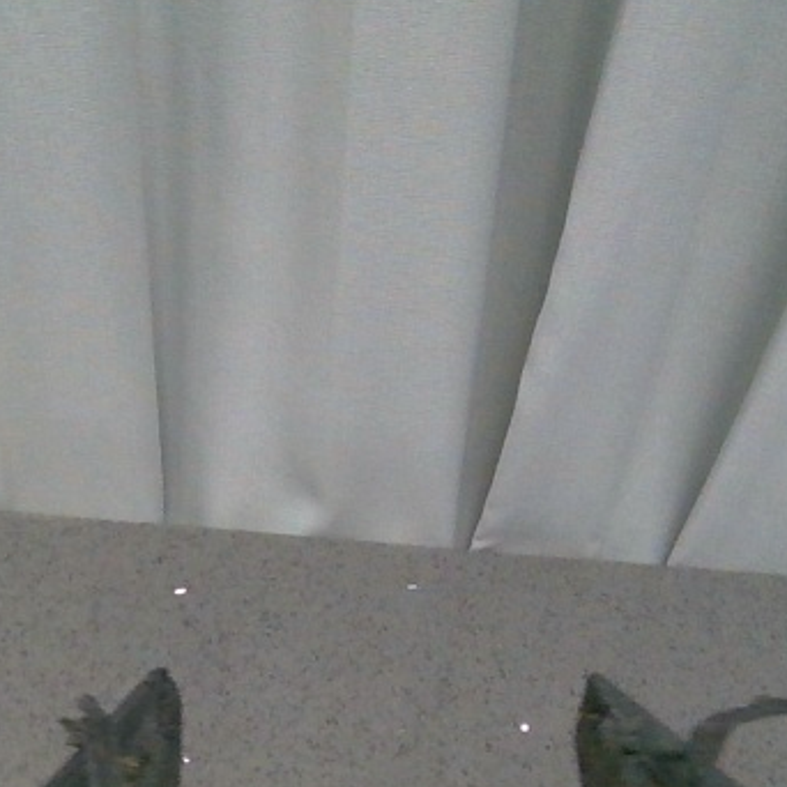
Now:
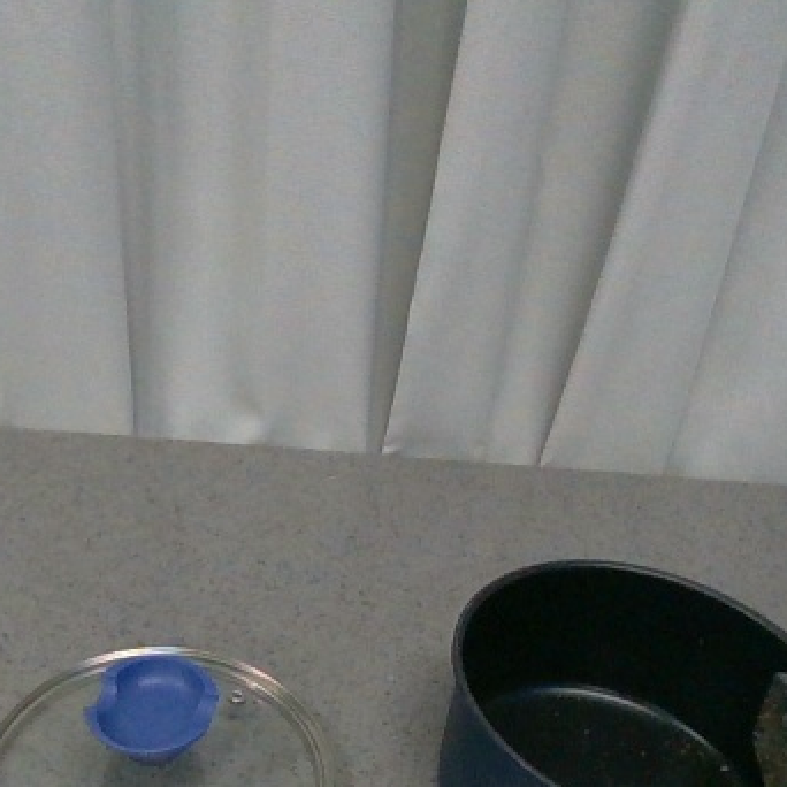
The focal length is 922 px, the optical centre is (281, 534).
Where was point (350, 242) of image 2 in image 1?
[448, 296]
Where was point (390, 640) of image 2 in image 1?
out of view
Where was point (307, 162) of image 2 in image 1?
[395, 193]
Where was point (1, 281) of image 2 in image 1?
out of view
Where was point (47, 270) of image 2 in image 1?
[55, 327]
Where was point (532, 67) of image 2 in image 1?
[710, 68]
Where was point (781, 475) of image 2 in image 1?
out of view
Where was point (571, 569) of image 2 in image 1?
out of view
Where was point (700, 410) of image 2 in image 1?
out of view
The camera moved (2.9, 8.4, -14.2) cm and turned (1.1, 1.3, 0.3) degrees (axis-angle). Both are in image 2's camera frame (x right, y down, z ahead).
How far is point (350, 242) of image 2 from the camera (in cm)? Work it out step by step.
Match in image 1: (448, 296)
Lens distortion: small
Corrected for the turn = (448, 296) rotated by (-1.1, -1.3, -0.3) degrees = (425, 315)
Parallax in x = 425 − 350 = 75 px
Pixels from centre = 425 − 281 = 144 px
Depth = (focal length × move right − pixels from centre × move ahead) / parallax = (922 × 2.9 − 144 × (-14.2)) / 75 = (2673.8 − (-2044.8)) / 75 = 4718.6 / 75 = 62.9 cm
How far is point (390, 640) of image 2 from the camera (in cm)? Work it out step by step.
Match in image 1: out of view, so can't triangulate
Estimated depth ≈ 54.3 cm
